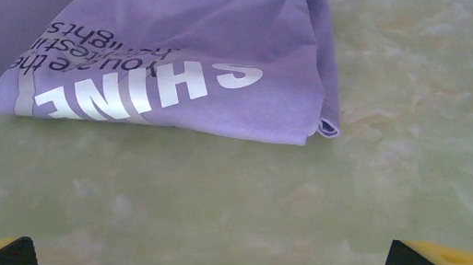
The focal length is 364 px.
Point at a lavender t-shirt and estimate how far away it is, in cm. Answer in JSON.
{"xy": [187, 58], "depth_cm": 22.4}
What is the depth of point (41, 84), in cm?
23.1
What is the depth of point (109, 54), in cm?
25.2
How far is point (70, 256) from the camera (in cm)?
17.9
